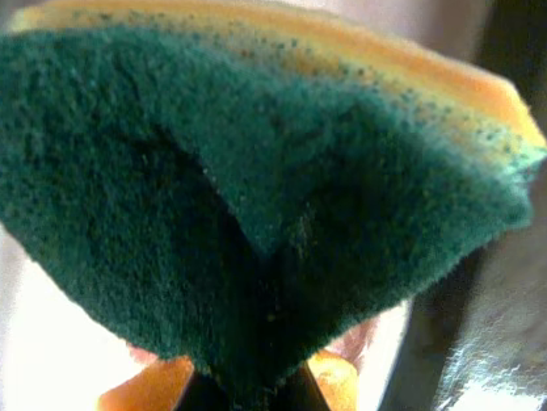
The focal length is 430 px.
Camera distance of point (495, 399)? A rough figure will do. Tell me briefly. Point (495, 399) has a depth from the camera of 18 centimetres.
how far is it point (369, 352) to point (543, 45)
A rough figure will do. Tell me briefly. As the crow flies, point (369, 352) to point (543, 45) is 13 centimetres.
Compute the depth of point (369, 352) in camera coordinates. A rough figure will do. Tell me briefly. From where the picture was taken, point (369, 352) is about 17 centimetres away.
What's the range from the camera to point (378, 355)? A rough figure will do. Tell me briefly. Point (378, 355) lies at roughly 17 centimetres from the camera.
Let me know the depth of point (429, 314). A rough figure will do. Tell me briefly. Point (429, 314) lies at roughly 17 centimetres from the camera.
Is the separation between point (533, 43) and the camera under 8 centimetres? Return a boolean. false
